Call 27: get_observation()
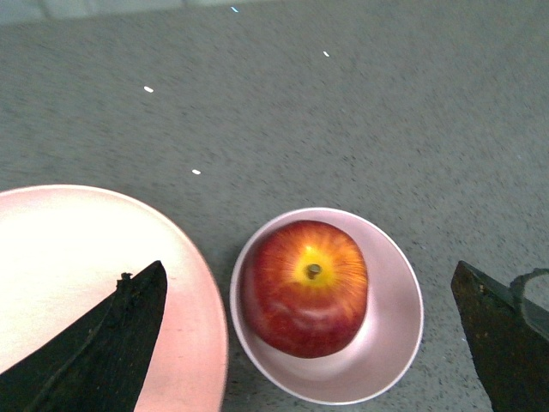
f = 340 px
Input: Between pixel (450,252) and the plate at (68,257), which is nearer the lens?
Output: the plate at (68,257)
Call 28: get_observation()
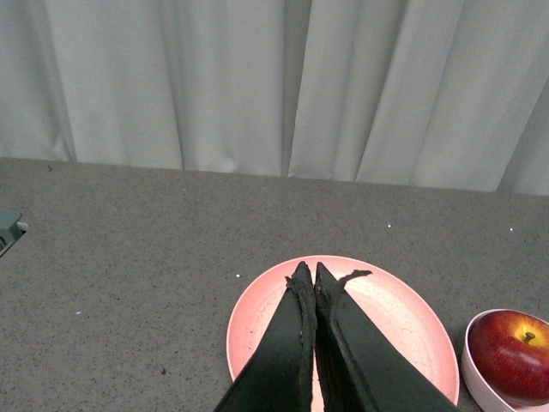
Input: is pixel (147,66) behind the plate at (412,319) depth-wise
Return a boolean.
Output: true
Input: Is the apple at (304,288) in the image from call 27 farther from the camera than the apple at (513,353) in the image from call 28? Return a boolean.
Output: false
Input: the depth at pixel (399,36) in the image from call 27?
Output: 17.2in
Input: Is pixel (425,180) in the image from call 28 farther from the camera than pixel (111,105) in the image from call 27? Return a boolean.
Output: true
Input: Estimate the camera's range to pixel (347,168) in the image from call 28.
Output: 25.0in
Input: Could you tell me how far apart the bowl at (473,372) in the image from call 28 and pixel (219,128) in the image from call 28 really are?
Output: 19.7in
